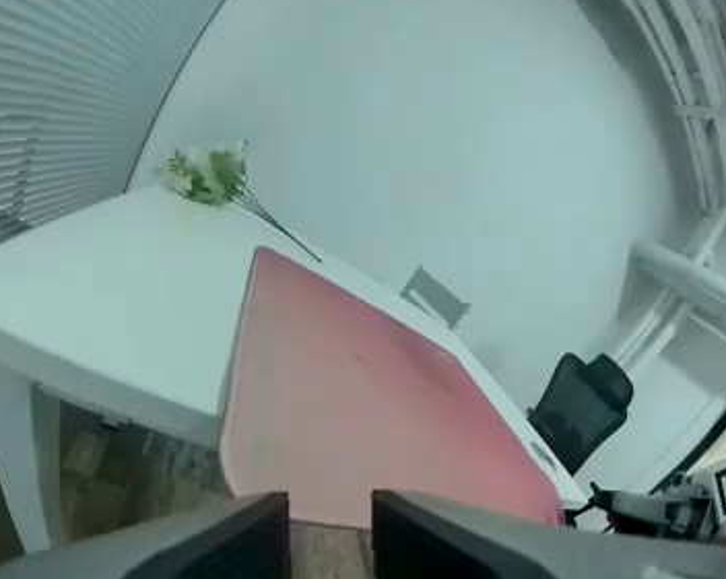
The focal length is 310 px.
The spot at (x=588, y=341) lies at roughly two hundred twenty-two centimetres from the camera.
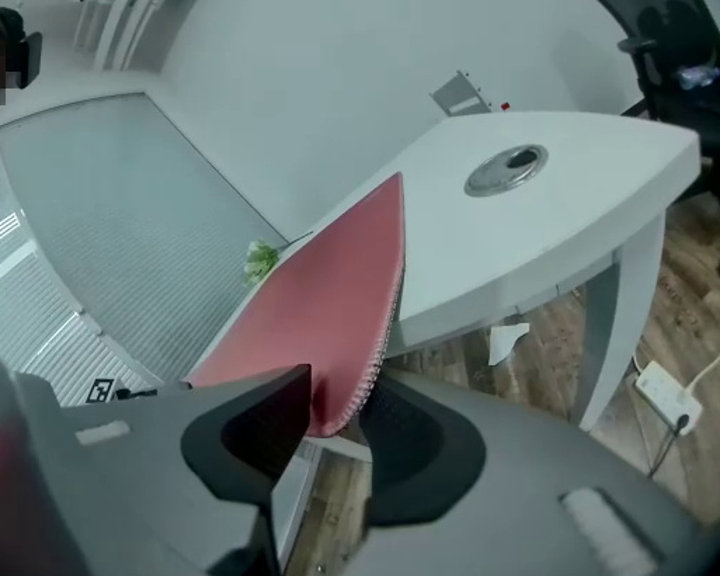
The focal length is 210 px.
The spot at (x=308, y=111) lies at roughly ninety-two centimetres from the camera.
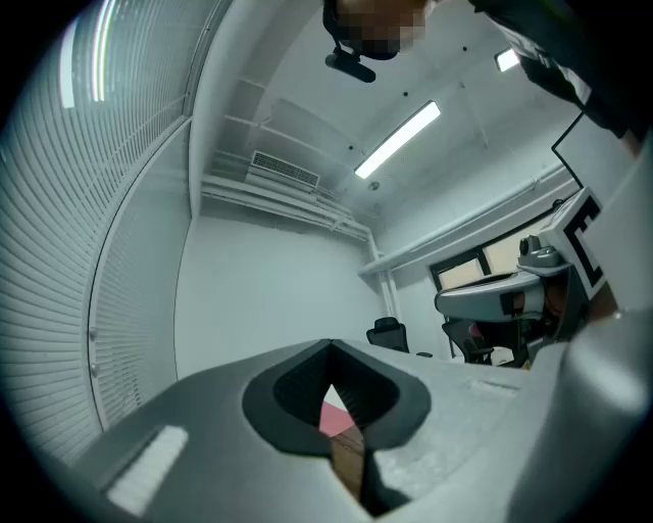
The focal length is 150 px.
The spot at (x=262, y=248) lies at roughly two hundred two centimetres from the camera.
